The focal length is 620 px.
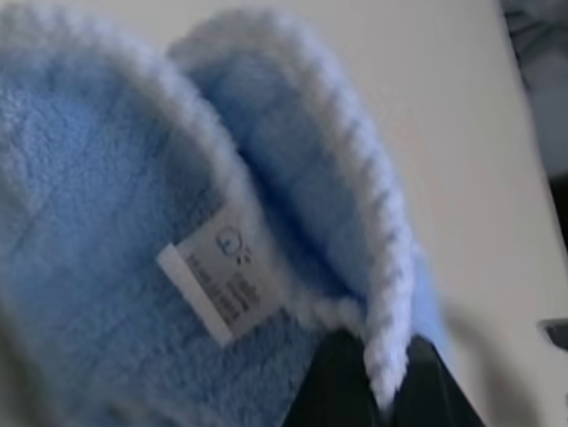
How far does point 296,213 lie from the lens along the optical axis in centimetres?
12.2

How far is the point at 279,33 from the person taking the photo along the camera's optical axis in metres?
0.117

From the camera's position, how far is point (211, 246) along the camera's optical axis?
127mm

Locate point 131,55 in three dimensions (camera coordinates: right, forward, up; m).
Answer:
(-0.029, 0.124, 0.030)

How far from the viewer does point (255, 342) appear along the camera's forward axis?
12.7cm

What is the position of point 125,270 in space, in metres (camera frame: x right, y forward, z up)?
(-0.035, 0.138, -0.013)

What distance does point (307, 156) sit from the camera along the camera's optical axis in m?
0.118

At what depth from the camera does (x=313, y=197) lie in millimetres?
119

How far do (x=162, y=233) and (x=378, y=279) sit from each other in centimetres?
5.2

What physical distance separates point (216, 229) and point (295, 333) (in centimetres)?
2.6

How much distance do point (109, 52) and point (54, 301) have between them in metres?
0.059

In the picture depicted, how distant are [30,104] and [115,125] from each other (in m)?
0.017

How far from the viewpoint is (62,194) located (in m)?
0.135

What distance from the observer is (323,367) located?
0.309 ft

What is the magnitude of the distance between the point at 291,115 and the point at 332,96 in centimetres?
1.1

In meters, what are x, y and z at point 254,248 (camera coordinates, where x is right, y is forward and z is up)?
(-0.006, 0.123, -0.007)

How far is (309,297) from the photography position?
0.119 meters

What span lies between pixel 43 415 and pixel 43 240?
2.75 inches
